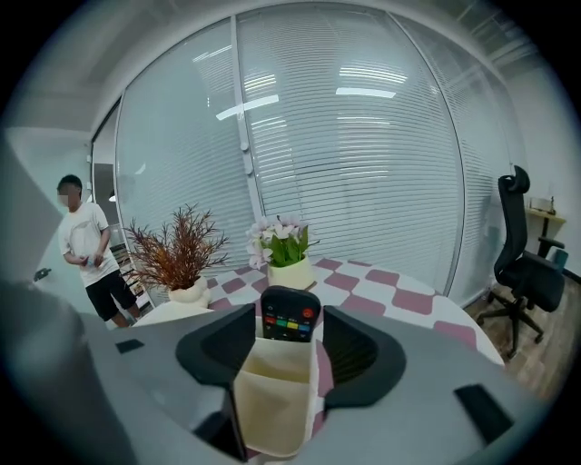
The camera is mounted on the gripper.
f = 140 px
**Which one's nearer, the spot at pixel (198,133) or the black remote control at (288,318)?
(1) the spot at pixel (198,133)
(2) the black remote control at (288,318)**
2

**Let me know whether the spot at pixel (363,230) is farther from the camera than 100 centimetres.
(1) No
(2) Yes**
1

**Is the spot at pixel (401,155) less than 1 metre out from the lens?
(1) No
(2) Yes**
2

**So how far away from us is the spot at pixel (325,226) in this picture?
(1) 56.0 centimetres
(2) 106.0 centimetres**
1

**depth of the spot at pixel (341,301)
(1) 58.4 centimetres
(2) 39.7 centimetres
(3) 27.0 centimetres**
3

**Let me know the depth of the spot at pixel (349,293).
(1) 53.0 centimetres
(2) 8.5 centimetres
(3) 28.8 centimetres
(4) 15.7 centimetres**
3

